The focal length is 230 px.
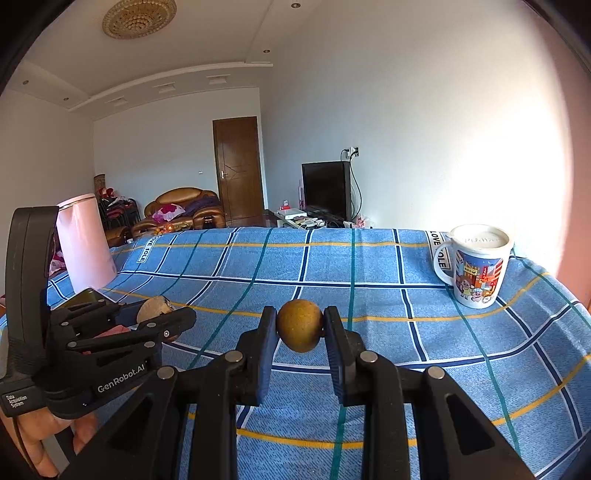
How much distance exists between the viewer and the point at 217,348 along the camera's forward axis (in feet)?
0.745

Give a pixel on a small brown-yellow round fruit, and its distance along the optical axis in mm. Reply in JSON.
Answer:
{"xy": [299, 325], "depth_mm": 108}

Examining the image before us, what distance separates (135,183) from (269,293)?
175.30 inches

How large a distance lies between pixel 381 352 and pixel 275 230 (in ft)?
0.978

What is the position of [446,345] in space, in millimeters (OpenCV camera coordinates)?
(161, 98, 193)

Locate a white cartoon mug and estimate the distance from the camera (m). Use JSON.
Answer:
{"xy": [475, 266], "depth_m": 0.219}

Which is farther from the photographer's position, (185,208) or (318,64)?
(185,208)

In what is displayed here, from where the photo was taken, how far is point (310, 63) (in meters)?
1.779

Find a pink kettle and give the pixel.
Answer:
(86, 241)

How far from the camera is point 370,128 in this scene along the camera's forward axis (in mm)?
1345

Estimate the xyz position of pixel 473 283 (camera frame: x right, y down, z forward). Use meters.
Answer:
(0.228, 0.037, 0.229)

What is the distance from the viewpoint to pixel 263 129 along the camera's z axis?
12.622 feet

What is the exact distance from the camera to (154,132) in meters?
3.160

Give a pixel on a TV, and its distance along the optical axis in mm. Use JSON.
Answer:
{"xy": [327, 190], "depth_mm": 1758}

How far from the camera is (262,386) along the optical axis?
7.0cm

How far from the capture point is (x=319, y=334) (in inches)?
4.34

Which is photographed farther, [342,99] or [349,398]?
[342,99]

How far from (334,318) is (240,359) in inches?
1.95

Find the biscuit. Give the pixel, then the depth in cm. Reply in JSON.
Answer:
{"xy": [154, 308], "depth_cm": 15.2}

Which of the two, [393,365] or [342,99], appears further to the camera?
[342,99]

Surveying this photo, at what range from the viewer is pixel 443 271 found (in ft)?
1.007

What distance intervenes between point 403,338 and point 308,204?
2.025 m
